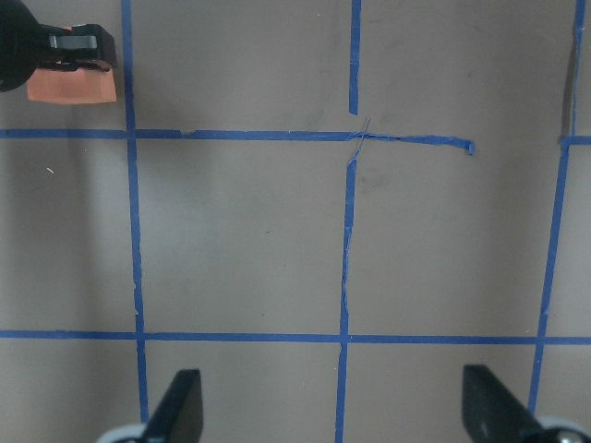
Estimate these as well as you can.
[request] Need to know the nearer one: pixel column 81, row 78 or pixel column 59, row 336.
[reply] pixel column 81, row 78
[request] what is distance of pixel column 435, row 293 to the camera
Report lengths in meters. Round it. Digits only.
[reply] 0.50
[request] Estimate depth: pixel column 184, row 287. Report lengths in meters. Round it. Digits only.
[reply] 0.50
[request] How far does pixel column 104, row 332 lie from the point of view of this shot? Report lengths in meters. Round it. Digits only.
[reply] 0.51
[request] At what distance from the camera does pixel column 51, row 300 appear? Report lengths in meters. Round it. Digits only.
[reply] 0.50
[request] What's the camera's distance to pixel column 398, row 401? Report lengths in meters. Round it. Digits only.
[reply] 0.53
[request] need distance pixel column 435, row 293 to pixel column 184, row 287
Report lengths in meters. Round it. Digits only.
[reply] 0.29
